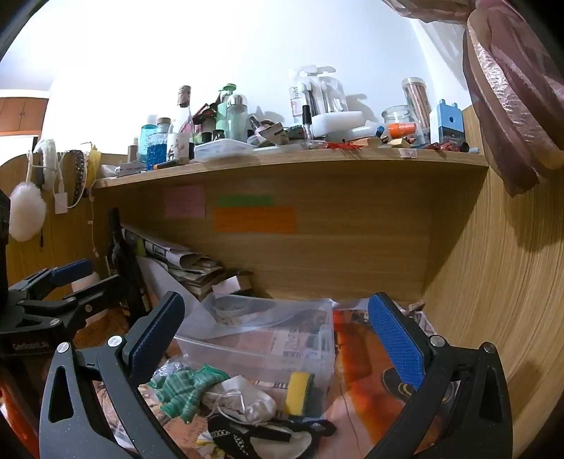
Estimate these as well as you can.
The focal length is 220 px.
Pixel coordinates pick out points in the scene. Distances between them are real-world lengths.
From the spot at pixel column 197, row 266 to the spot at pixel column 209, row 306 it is 10.8 cm.
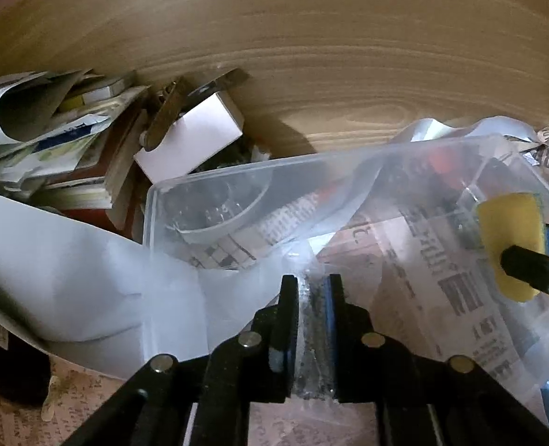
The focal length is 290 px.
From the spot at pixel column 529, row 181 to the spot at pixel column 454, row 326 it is 12.1 cm.
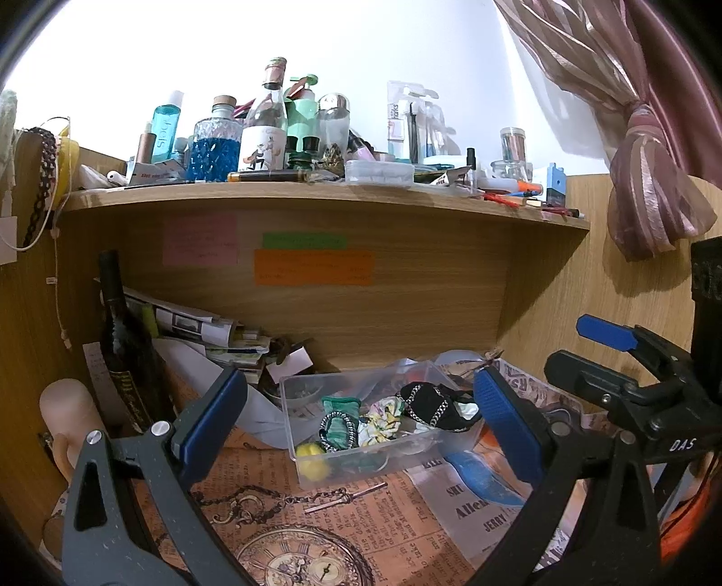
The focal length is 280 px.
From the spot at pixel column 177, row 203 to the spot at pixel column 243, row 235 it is 18.2 cm.
